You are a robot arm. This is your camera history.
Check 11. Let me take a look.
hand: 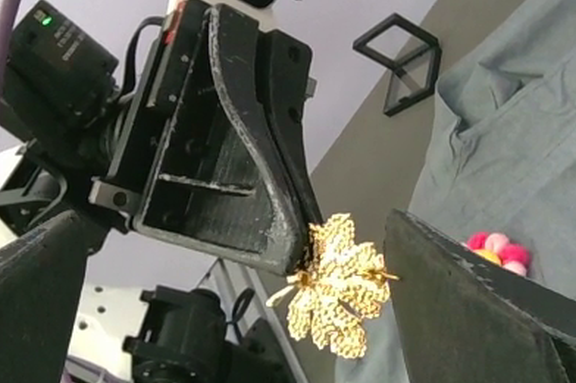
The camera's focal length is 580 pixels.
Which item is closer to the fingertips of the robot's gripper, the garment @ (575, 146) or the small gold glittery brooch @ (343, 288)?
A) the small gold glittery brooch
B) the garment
A) the small gold glittery brooch

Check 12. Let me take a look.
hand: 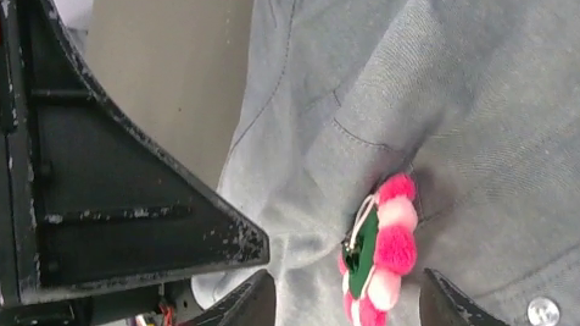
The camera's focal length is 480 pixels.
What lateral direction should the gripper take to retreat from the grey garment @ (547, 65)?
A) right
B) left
B) left

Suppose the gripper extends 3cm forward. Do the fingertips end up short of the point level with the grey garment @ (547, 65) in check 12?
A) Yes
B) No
A) Yes

